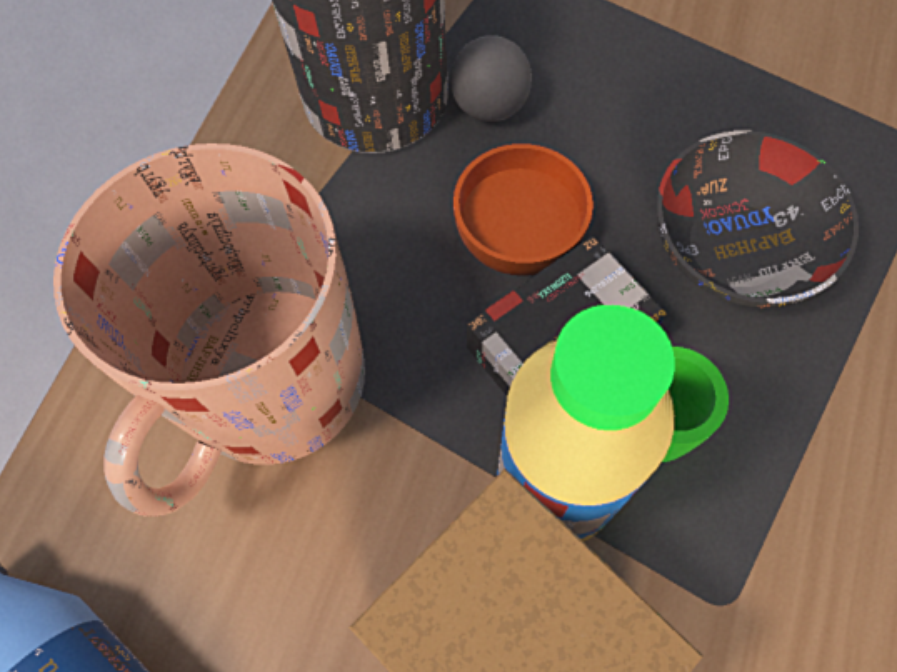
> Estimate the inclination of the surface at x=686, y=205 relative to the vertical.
approx. 46 degrees
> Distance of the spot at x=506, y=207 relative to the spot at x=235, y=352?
approx. 5.6 inches
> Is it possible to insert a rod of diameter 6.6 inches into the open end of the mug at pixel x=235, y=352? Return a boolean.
false
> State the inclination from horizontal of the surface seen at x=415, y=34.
approx. 90 degrees
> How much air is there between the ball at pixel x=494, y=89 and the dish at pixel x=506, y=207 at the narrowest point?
approx. 0.7 inches
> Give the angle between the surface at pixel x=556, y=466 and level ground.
approx. 67 degrees
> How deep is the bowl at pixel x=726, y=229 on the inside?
approx. 1.1 inches
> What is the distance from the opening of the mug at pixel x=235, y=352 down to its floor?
approx. 4.0 inches
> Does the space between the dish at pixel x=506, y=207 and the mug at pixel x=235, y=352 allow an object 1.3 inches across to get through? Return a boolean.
true
